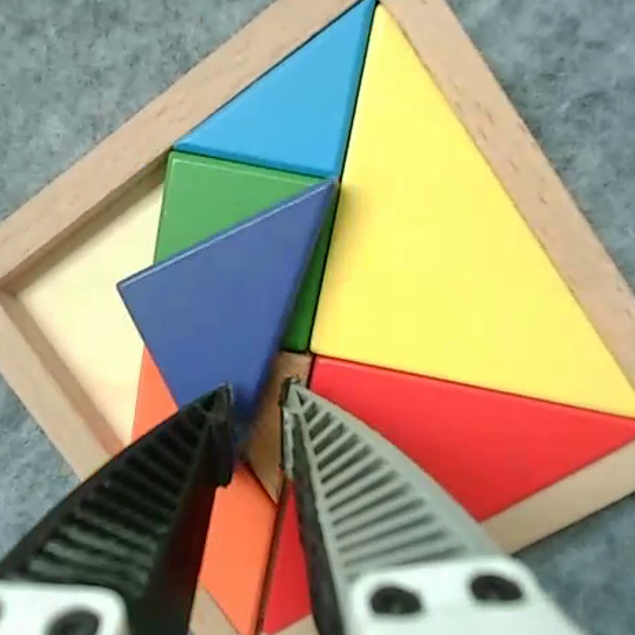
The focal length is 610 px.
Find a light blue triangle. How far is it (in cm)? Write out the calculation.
Location: (288, 104)
Edge pixels: (272, 70), (341, 159)
Apparent size = √((341 - 272)² + (159 - 70)²) = 113 px
Physical size ≈ 2.2 cm
Depth = focal length · physical size / apparent size = 610 · 2.2 / 113 = 11.9 cm
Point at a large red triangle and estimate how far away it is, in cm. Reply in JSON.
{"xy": [484, 432], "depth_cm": 12.6}
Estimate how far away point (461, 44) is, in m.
0.114
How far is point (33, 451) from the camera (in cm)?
15.3
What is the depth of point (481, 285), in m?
0.121
